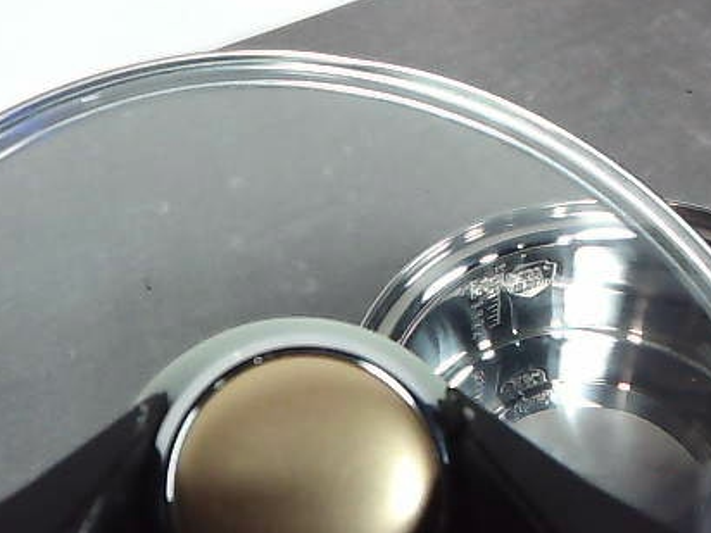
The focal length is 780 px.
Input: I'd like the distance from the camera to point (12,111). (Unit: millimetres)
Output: Roughly 193 mm from the viewpoint.
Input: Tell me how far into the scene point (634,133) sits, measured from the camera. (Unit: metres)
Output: Around 0.636 m.
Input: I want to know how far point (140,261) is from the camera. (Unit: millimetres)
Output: Maybe 192 mm.
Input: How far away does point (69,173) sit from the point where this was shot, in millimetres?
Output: 194 mm.
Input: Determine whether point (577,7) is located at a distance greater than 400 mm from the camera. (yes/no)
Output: yes
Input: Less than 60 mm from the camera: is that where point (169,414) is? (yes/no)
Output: no
